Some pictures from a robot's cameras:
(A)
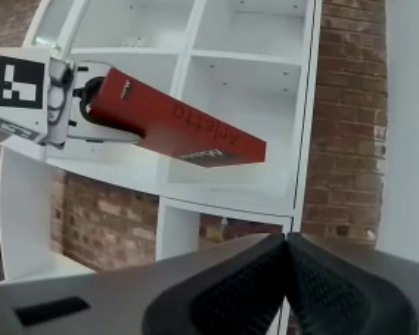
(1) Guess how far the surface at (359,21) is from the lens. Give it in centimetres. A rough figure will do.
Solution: 60
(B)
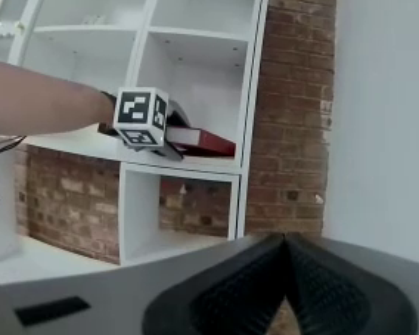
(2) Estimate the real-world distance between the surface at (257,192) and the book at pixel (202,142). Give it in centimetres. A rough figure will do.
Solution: 42
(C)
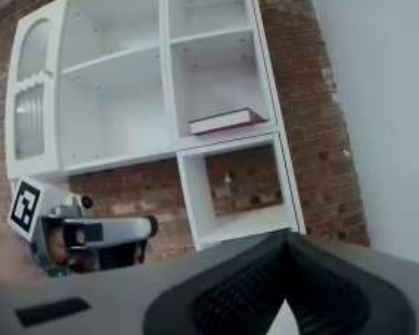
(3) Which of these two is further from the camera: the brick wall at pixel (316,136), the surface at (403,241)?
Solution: brick wall at pixel (316,136)
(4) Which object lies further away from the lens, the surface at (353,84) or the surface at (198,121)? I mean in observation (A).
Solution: surface at (353,84)
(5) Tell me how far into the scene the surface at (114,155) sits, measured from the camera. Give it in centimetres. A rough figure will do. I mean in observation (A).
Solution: 85
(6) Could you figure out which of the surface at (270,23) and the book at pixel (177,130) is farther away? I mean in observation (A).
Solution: surface at (270,23)
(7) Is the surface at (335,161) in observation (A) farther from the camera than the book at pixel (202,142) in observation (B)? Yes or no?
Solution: yes
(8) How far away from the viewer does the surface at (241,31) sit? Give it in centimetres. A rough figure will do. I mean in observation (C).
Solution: 59
